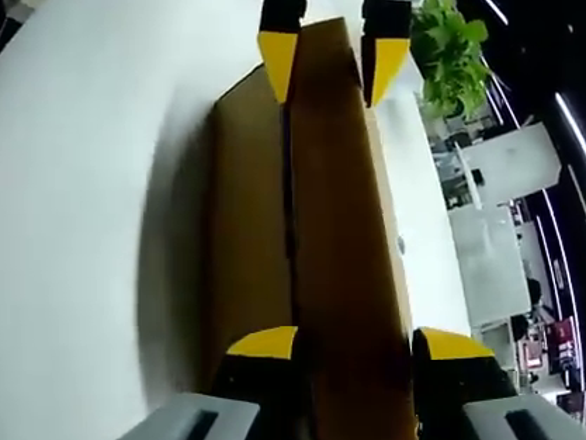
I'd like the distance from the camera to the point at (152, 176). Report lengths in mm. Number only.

198

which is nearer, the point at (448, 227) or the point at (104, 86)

point at (104, 86)

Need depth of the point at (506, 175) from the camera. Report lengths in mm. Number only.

4290

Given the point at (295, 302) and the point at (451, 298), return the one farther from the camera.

point at (451, 298)

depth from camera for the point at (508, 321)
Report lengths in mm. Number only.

1818

